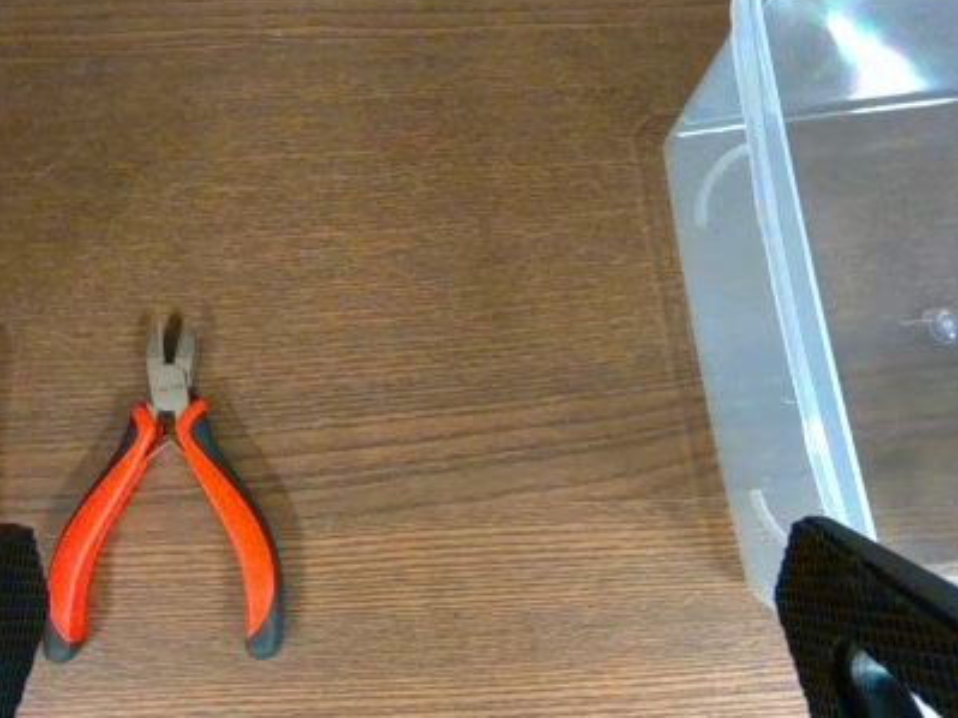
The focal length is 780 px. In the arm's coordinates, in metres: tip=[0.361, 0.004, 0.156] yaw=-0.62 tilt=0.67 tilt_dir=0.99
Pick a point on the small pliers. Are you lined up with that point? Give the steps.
Small pliers: pixel (171, 404)
Spot straight below the gripper: (427, 496)
Error right in the image ≈ -0.085 m
Error up in the image ≈ 0.028 m
Image right, in the arm's axes = (cos(yaw), sin(yaw)) = (cos(-0.62), sin(-0.62)) = (0.814, -0.581)
Image up, in the arm's axes = (-sin(yaw), cos(yaw)) = (0.581, 0.814)
Move = error right * image right + error up * image up = -0.085 * (0.814, -0.581) + 0.028 * (0.581, 0.814) = (-0.053, 0.072) m
Goal = tip + move = (0.361, 0.004) + (-0.053, 0.072) = (0.308, 0.076) m
Length of the move = sqrt((-0.053)^2 + 0.072^2) = 0.089 m
Lined up (within 0.02 m)? 0.089 >= 0.02, so no
